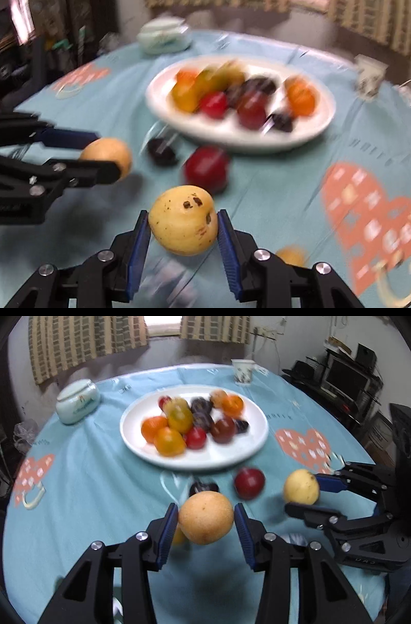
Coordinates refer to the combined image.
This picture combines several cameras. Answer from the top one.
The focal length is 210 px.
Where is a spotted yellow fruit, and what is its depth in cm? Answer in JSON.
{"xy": [183, 225], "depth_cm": 9.8}
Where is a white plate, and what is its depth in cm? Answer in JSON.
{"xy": [317, 130], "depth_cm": 17.8}
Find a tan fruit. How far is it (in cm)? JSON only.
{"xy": [113, 151], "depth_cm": 15.1}
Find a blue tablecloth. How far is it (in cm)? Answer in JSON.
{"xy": [273, 186], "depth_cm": 17.8}
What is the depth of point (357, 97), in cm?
29.0
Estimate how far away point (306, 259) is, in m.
0.128
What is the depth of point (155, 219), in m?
0.105
